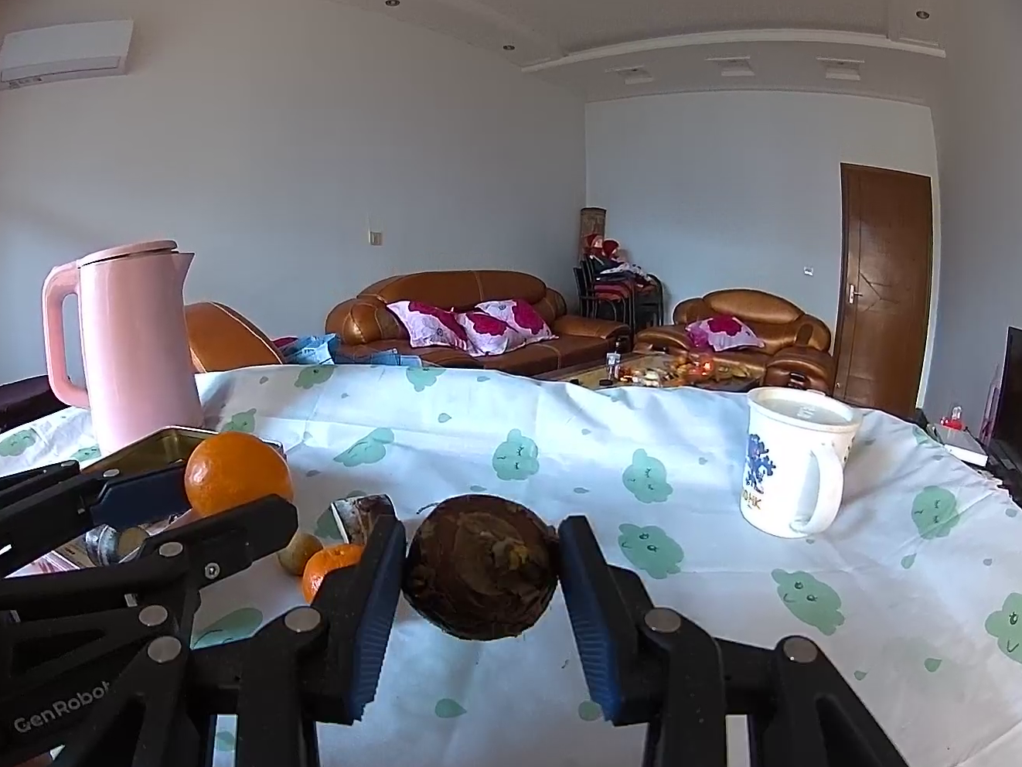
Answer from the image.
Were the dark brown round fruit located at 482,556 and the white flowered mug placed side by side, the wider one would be the white flowered mug.
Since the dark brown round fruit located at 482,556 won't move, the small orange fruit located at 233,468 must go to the right in the image to meet it.
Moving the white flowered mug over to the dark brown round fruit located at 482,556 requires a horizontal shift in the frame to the left.
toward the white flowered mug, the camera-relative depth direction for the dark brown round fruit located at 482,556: farther
